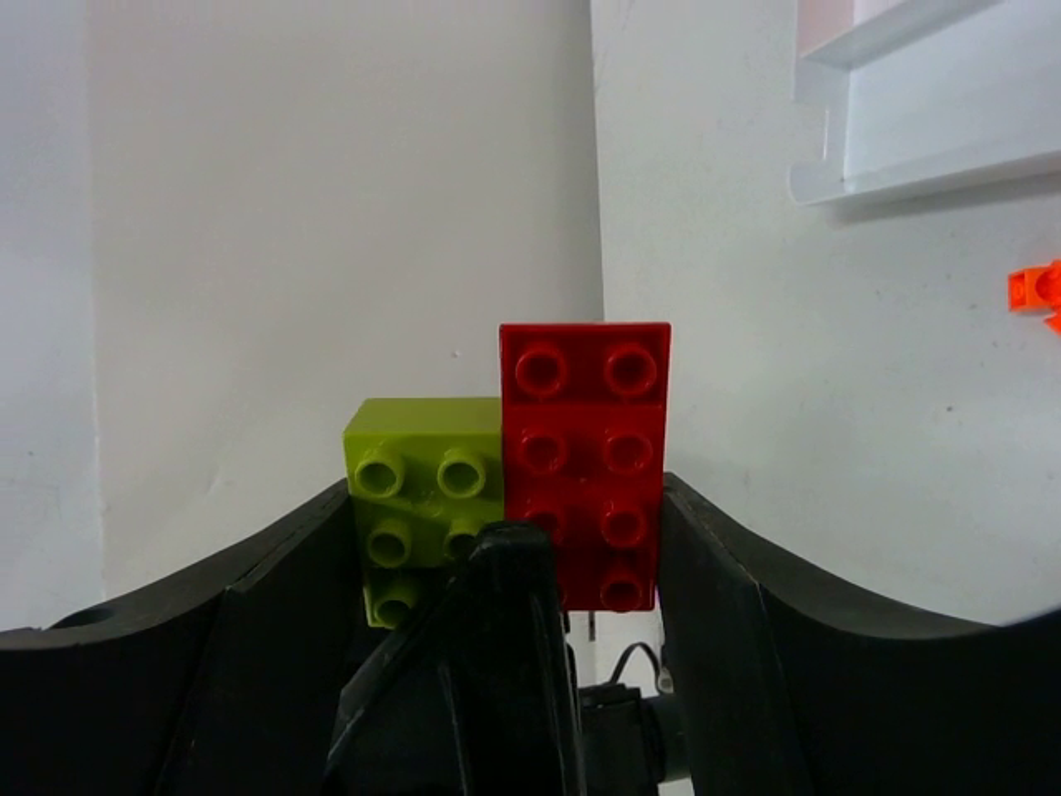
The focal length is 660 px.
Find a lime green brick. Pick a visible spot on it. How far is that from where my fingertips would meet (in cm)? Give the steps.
Where the fingertips would meet: at (510, 487), depth ≈ 14.9 cm
Lime green brick: at (421, 455), depth ≈ 12.8 cm
Ahead = object depth - fingertip depth = 12.8 - 14.9 = -2.1 cm
Right of the fingertips ≈ -1.7 cm
Down from the fingertips ≈ -0.9 cm
Straight-line distance = √(ahead² + right² + down²) = √((-2.1)² + (-1.7)² + (-0.9)²) = 2.8 cm
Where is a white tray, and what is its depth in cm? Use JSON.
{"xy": [937, 92], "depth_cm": 30.2}
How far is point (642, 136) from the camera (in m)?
0.628
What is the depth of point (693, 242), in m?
0.540
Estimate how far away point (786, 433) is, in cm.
43.3
